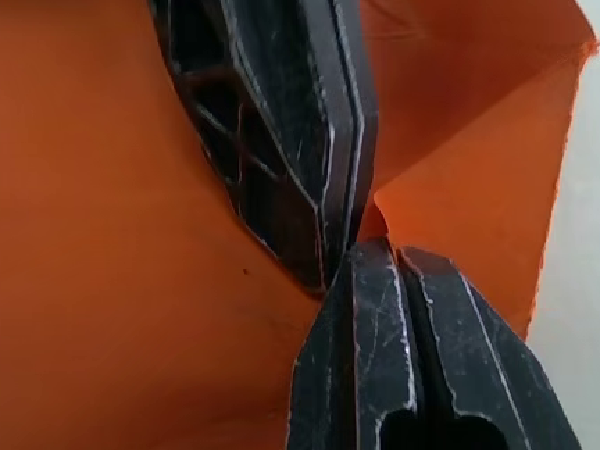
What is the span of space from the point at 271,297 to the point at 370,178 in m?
0.03

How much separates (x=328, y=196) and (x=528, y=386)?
39 mm

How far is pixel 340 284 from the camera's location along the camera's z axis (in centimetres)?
8.6

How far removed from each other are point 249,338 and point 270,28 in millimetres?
50

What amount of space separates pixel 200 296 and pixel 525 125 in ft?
0.28

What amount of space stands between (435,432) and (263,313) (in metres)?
0.04

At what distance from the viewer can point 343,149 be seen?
8.2 centimetres

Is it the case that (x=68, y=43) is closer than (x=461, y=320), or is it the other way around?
(x=461, y=320)

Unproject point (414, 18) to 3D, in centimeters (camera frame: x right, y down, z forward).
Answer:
(3.0, -5.4, 13.8)

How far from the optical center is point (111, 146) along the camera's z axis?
0.10m

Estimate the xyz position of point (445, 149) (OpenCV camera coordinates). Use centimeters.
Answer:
(3.2, -1.7, 11.9)

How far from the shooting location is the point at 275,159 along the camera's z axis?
8.2cm

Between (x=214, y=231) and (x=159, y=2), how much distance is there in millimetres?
39

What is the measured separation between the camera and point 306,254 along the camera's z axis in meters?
0.09

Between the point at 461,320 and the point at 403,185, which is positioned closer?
the point at 461,320

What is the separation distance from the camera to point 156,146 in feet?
0.33

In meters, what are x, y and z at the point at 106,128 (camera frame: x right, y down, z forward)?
(-0.033, -0.017, 0.097)

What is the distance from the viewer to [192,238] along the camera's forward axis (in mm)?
97

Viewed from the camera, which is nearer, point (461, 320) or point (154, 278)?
point (461, 320)

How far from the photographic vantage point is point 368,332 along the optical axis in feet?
0.23

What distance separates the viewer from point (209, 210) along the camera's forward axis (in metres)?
0.10
